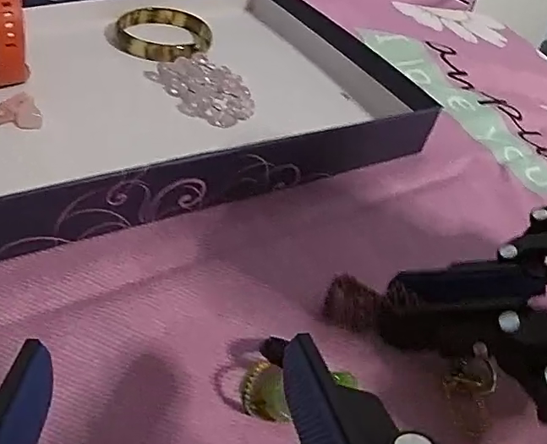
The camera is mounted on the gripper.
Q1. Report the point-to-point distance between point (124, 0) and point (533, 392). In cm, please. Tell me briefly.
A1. Measured in 3D, the distance from point (124, 0) to point (533, 392) is 31.5 cm.

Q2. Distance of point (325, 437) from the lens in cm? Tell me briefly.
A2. The camera sees point (325, 437) at a depth of 9.2 cm.

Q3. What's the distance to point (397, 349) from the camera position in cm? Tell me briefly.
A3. Looking through the camera, point (397, 349) is about 18.7 cm away.

